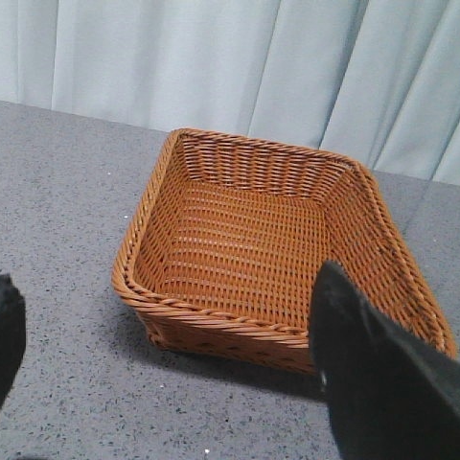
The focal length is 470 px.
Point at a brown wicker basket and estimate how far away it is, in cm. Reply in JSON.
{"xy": [256, 239], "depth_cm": 50.2}
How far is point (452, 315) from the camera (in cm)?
46.1
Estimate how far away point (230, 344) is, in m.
0.333
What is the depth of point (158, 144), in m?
0.712
